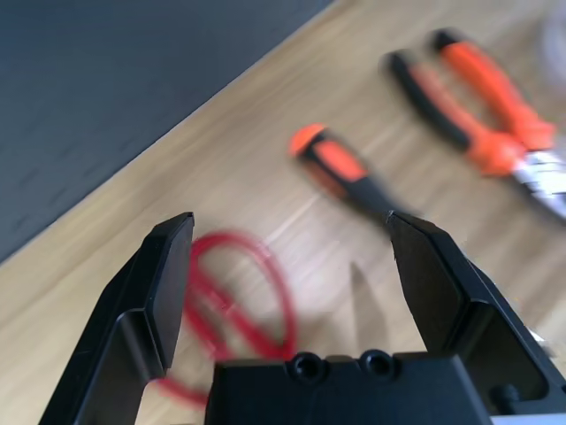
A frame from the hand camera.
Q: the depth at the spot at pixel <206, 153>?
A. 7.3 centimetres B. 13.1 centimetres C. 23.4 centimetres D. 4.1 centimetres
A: C. 23.4 centimetres
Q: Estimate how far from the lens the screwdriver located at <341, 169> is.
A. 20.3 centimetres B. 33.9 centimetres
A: A. 20.3 centimetres
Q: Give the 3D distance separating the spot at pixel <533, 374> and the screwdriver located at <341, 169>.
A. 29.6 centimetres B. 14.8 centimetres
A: B. 14.8 centimetres
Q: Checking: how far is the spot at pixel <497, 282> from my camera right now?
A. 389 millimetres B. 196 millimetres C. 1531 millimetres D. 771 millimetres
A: B. 196 millimetres
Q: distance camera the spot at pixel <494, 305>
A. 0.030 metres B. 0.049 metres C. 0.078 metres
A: C. 0.078 metres
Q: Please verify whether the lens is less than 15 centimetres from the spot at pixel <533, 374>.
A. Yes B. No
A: A. Yes
